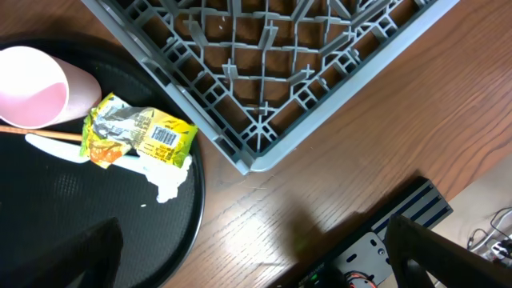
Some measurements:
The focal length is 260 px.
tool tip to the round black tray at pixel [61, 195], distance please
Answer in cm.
35.2 cm in a straight line.
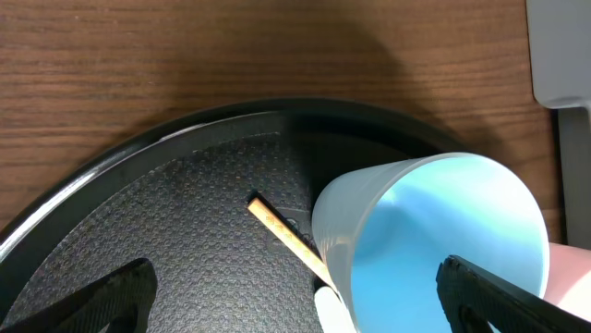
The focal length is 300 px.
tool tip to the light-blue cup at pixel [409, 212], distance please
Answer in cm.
9.0 cm in a straight line.
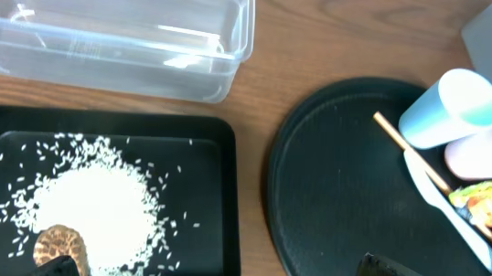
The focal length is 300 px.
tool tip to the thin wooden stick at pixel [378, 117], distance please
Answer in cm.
38.8 cm in a straight line.
